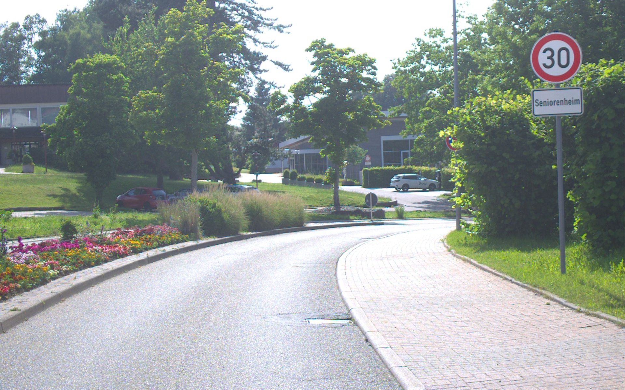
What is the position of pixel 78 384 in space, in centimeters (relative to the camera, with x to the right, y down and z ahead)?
(-177, 147, 850)

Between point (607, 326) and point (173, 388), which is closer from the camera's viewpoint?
point (173, 388)

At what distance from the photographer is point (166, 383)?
844 centimetres

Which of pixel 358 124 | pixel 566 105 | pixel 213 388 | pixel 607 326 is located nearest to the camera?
pixel 213 388

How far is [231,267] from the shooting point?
66.5 feet

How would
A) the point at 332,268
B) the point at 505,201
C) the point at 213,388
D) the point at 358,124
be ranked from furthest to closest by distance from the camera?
1. the point at 358,124
2. the point at 505,201
3. the point at 332,268
4. the point at 213,388

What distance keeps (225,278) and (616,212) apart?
6.13 metres

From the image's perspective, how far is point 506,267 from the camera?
1623cm

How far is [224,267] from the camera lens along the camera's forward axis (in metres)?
20.2

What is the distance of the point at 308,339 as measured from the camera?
35.3 feet

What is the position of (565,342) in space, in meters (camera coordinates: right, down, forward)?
(2.18, 1.29, 9.54)

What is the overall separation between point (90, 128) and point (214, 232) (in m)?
39.4

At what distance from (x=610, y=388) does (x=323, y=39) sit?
54633 mm

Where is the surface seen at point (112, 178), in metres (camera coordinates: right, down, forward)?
(-11.78, -0.75, 66.24)

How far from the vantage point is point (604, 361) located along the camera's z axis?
8412mm

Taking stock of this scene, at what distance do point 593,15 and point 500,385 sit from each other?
20371 mm

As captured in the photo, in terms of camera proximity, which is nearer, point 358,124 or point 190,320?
point 190,320

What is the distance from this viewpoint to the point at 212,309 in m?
13.5

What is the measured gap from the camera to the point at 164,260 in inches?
842

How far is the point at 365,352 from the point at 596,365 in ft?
7.30

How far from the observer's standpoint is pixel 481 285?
1475 cm

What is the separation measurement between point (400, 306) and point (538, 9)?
673 inches

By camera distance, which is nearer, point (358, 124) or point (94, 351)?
point (94, 351)
